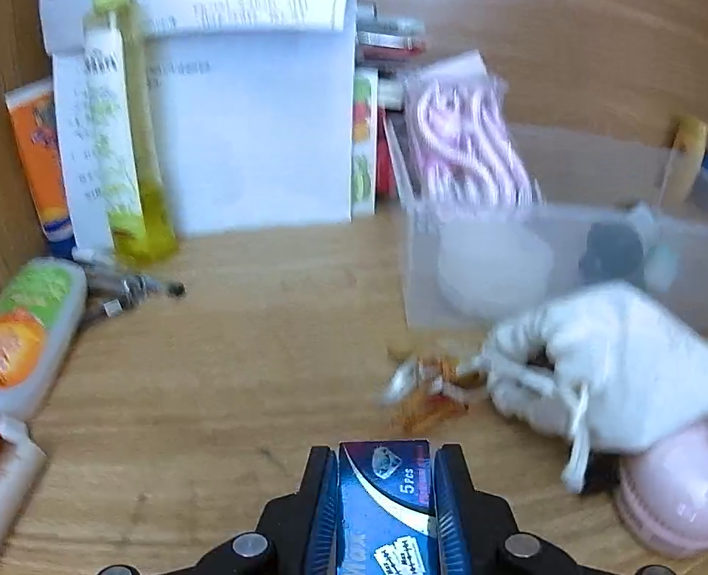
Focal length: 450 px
- If I'm looking through this camera, how far away is the tall yellow spray bottle at (x=124, y=113)?
- Roughly 230 millimetres.
- How far back from the lens is the small blue razor-blade box at (x=386, y=522)?
- Roughly 102 millimetres.
- Any idea how far the tall yellow spray bottle at (x=124, y=113) is from the pink round case at (x=695, y=496)?
- Roughly 325 millimetres.
- What's the spatial distance between the cluttered wooden desk at (x=242, y=326) and the white drawstring pouch at (x=618, y=349)?
- Roughly 179 millimetres.
- What's the length of the vector from the small blue razor-blade box at (x=386, y=522) to the green-and-orange tube at (x=21, y=341)?
- Roughly 197 millimetres.
- Let me check the distance from the spot at (x=658, y=189) to the spot at (x=470, y=552).
- Roughly 381 millimetres.
- Quick one: depth of the green-and-orange tube at (x=21, y=341)?
- Roughly 183 millimetres.
